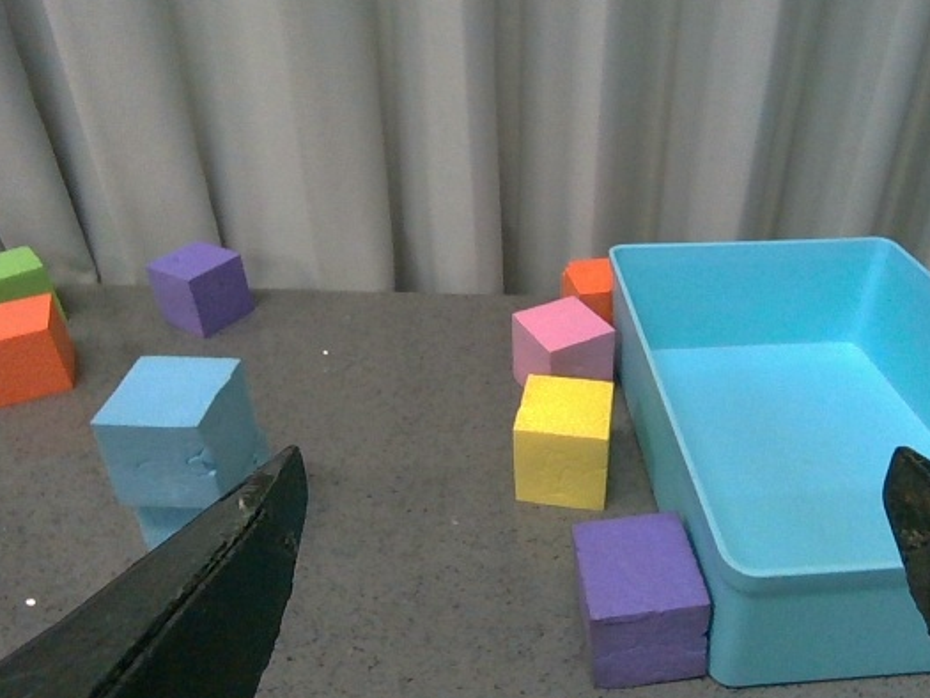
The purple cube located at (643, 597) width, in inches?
About 2.4 inches, judging by the image.
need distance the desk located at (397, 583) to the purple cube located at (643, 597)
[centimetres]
My estimate is 15.6 centimetres.
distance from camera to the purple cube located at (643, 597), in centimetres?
That's 33.7 centimetres.
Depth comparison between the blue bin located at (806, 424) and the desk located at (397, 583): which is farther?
Looks like the blue bin.
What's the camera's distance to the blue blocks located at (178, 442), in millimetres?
Close to 371 millimetres.
